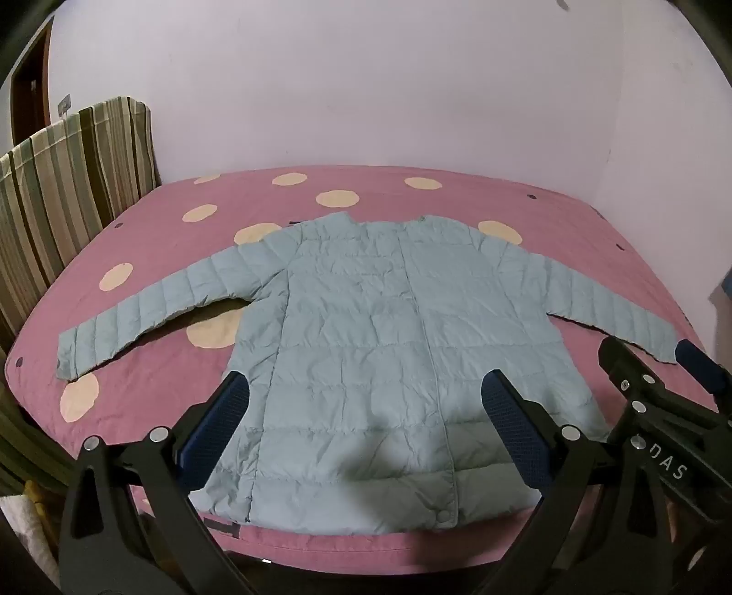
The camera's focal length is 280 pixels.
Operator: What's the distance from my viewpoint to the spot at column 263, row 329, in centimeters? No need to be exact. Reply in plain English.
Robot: Seen from the camera, the spot at column 263, row 329 lies at a depth of 34 cm.
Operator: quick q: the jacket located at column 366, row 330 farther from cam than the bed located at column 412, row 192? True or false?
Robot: False.
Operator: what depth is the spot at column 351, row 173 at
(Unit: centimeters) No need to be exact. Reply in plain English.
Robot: In camera coordinates, the spot at column 351, row 173 has a depth of 86 cm.
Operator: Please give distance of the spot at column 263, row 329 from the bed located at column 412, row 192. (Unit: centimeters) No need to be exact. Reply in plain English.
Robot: As the crow flies, the spot at column 263, row 329 to the bed located at column 412, row 192 is 60 cm.
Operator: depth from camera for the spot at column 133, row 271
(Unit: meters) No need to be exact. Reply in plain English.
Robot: In camera coordinates, the spot at column 133, row 271 has a depth of 0.46 m.
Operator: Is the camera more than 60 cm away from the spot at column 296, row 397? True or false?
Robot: False.
